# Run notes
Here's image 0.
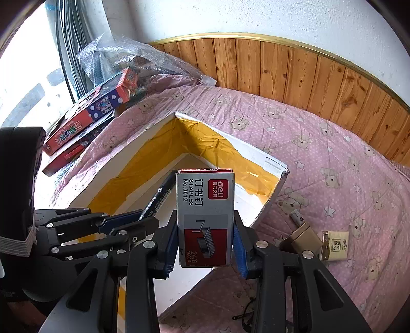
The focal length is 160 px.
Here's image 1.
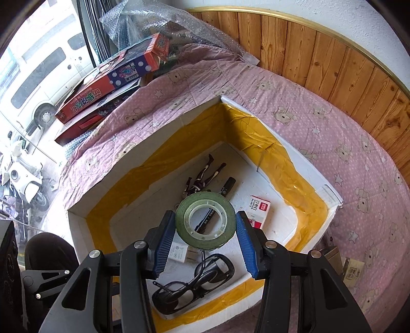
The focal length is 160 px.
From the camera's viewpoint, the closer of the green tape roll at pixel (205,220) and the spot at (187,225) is the spot at (187,225).
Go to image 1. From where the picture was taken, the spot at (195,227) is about twenty-five centimetres away.
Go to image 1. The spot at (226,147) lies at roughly thirty-one centimetres from the camera.
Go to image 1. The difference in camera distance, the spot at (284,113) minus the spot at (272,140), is fifteen centimetres.
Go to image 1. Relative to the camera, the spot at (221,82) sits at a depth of forty-two centimetres.
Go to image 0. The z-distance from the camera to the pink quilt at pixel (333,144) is thirty-four centimetres.
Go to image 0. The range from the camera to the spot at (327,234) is nineteen centimetres.
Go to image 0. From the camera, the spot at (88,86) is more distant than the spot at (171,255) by fifty-five centimetres.
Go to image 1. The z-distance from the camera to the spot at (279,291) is five centimetres.
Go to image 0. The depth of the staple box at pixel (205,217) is ten centimetres.
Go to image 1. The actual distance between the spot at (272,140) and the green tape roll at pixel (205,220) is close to sixteen centimetres.
